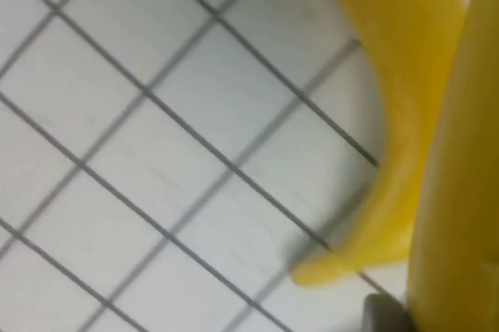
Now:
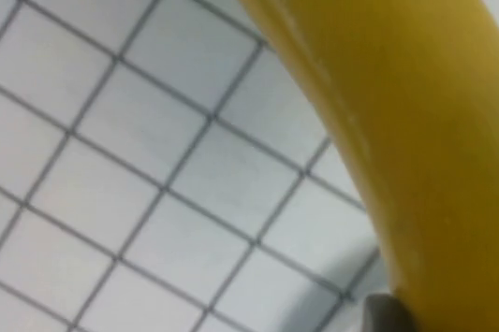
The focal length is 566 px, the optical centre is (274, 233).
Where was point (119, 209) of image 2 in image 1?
[117, 250]
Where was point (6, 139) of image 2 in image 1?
[8, 160]
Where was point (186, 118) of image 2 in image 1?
[204, 169]
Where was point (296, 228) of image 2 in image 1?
[298, 298]
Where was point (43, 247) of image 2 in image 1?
[29, 278]
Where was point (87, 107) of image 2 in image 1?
[102, 141]
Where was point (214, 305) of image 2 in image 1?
out of view
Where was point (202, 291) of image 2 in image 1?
out of view
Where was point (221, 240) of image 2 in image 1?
[219, 299]
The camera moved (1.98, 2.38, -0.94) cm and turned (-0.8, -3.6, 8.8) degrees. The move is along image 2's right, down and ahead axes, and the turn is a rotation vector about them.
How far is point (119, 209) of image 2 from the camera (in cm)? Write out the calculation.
Same point in image 1: (117, 250)
Lens distortion: small
With the camera's turn undone = (117, 250) rotated by (0.8, 3.6, -8.8) degrees = (158, 263)
Shift in y = 263 - 209 = 54 px
Pixels from centre = 263 - 233 = 30 px
Depth = (focal length × move down - pixels from centre × move ahead) / shift = (566 × 2.38 - 30 × (-0.94)) / 54 = (1347.08 - (-28.2)) / 54 = 1375.28 / 54 = 25.5 cm
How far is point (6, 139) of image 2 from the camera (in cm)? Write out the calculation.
Same point in image 1: (8, 160)
Lens distortion: small
With the camera's turn undone = (8, 160) rotated by (0.8, 3.6, -8.8) degrees = (41, 192)
Shift in y = 192 - 139 = 53 px
Pixels from centre = 192 - 233 = -41 px
Depth = (focal length × move down - pixels from centre × move ahead) / shift = (566 × 2.38 - (-41) × (-0.94)) / 53 = (1347.08 - 38.54) / 53 = 1308.54 / 53 = 24.7 cm
